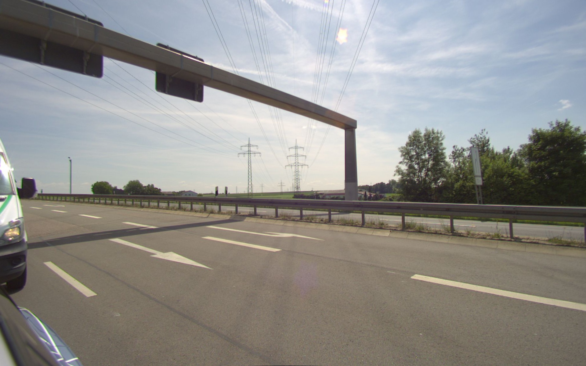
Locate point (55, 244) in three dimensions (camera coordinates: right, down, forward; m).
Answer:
(-6.23, 1.62, 8.15)

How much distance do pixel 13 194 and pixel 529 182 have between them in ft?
123

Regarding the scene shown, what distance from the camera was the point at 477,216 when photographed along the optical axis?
24.7 feet

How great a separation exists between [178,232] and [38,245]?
3561mm

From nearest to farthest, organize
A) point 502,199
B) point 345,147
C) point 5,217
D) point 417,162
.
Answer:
point 5,217 < point 345,147 < point 502,199 < point 417,162

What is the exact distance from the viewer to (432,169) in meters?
35.9

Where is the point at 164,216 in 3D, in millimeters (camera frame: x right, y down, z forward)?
(-6417, 1747, 15840)

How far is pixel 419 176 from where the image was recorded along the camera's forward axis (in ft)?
123

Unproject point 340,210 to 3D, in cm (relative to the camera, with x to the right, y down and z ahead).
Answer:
(173, 92, 1019)

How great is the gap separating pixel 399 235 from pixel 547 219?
3.15m

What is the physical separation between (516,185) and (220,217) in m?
30.4

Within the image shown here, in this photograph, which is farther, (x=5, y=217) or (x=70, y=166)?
(x=70, y=166)

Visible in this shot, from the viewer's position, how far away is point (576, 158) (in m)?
29.5

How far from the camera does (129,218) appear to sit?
15.1m

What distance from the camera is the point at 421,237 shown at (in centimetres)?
789

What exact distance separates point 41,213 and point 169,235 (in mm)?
15471

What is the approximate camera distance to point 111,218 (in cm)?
1536

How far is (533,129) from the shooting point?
3376 cm

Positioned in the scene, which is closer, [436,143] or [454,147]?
[436,143]

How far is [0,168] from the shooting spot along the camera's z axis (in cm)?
484

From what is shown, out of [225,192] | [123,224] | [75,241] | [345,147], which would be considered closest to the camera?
[75,241]

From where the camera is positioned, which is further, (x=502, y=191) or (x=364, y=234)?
(x=502, y=191)

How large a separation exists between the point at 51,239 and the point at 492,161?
129 feet
